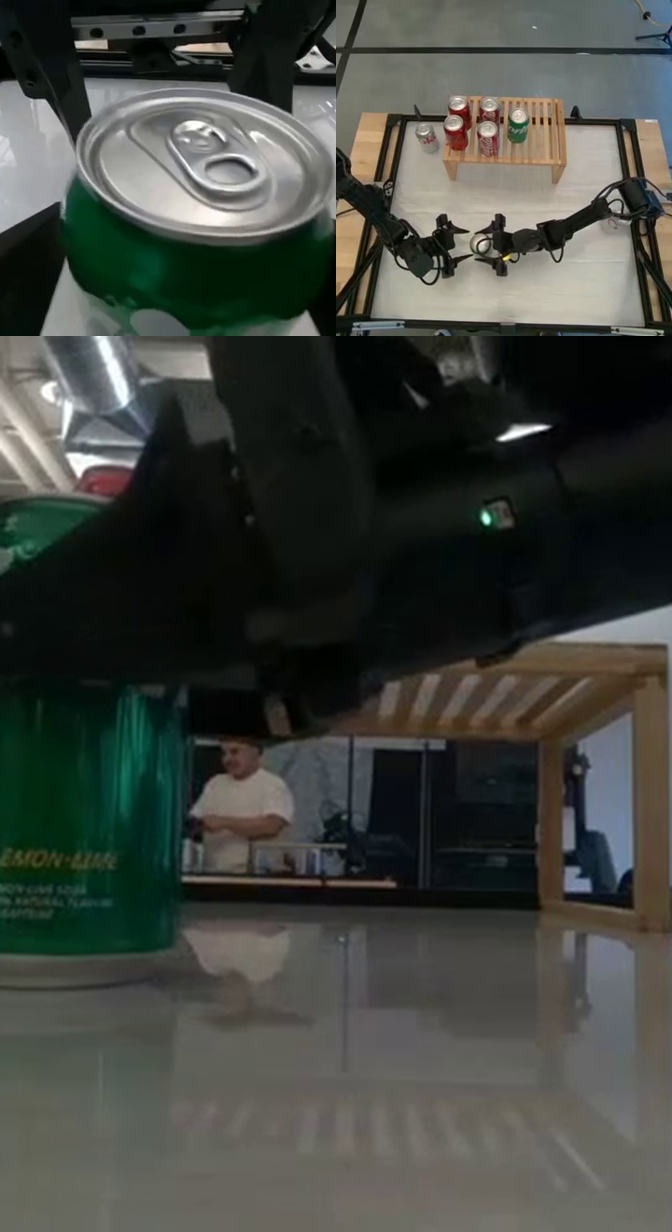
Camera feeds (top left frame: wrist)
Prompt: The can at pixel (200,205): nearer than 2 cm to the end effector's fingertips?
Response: No.

